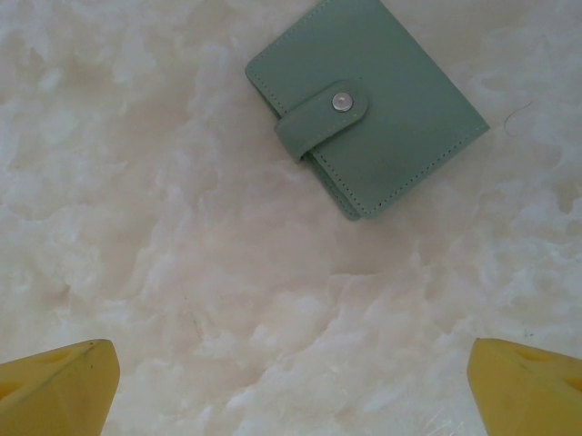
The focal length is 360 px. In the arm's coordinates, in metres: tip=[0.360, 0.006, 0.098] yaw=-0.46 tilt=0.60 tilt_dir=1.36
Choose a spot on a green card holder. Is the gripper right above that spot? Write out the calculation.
Green card holder: at (368, 111)
Going straight down, the gripper lands at: (322, 314)
Error right in the image ≈ 0.026 m
Error up in the image ≈ 0.099 m
Image right, in the arm's axes = (cos(yaw), sin(yaw)) = (cos(-0.46), sin(-0.46)) = (0.896, -0.444)
Image up, in the arm's axes = (-sin(yaw), cos(yaw)) = (0.444, 0.896)
Move = error right * image right + error up * image up = 0.026 * (0.896, -0.444) + 0.099 * (0.444, 0.896) = (0.067, 0.077) m
New position = tip + move = (0.360, 0.006) + (0.067, 0.077) = (0.427, 0.083) m
Length of the move = sqrt(0.067^2 + 0.077^2) = 0.102 m
Lined up (within 0.02 m)? 0.102 >= 0.02, so no
